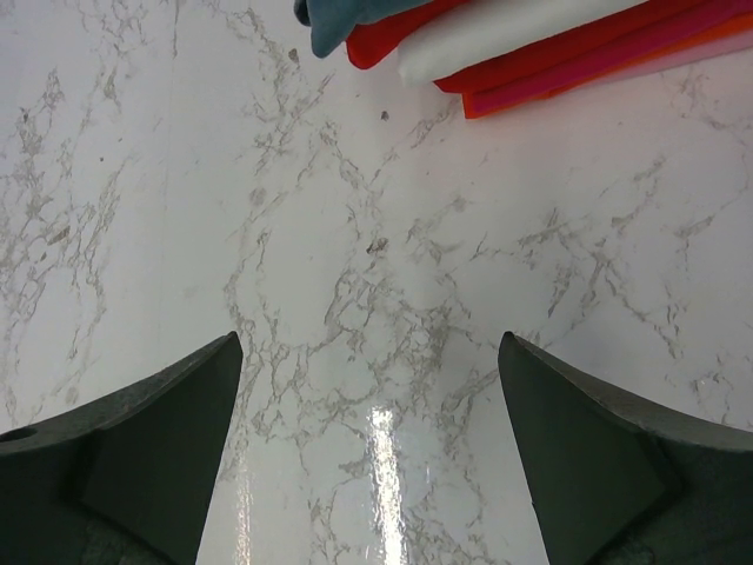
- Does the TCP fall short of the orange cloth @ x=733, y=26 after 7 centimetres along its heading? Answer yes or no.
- yes
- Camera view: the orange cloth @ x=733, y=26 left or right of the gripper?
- right
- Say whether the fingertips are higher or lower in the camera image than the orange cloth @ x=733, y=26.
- lower
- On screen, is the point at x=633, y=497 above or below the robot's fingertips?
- below
